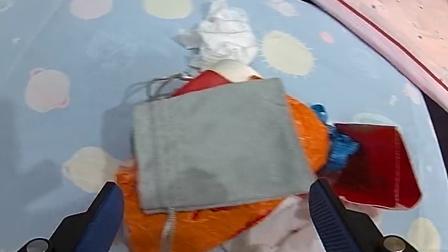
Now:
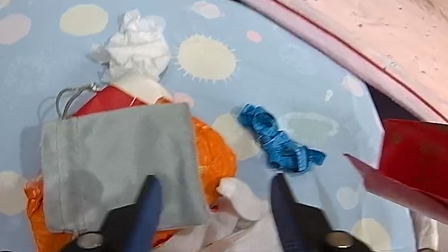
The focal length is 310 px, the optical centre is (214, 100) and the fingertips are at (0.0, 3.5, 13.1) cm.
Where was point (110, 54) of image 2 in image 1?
[203, 39]
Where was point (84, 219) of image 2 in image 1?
[180, 200]
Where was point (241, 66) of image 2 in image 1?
[317, 64]
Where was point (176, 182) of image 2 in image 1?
[278, 162]
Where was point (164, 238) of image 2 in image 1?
[255, 221]
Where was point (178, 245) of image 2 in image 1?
[270, 228]
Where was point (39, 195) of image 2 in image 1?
[133, 173]
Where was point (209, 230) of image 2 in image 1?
[301, 214]
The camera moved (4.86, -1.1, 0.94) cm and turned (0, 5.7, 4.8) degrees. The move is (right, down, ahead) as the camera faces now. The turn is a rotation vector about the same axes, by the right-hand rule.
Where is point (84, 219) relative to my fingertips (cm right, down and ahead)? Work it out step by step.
Same point in image 1: (180, 200)
Lens distortion: too large to triangulate
Depth: about 14.6 cm
Right of the camera: about -6.9 cm
Down from the camera: about 6.3 cm
From the fingertips = (right, down, depth) - fingertips = (-6.9, 6.3, 14.6) - (0.0, 3.5, 13.1) = (-6.9, 2.8, 1.5) cm
Between the fingers? no
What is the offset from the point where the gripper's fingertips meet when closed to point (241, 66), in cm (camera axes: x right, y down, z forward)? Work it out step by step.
Same point in image 1: (317, 64)
Lens distortion: too large to triangulate
Depth: about 32.3 cm
Right of the camera = (x - centre x) * depth / focal length = (241 - 214) * 32.3 / 310 = 2.8 cm
Down from the camera = (y - centre y) * depth / focal length = (66 - 100) * 32.3 / 310 = -3.5 cm
From the fingertips = (right, down, depth) - fingertips = (2.8, -3.5, 32.3) - (0.0, 3.5, 13.1) = (2.8, -7.0, 19.2) cm
Between the fingers? no
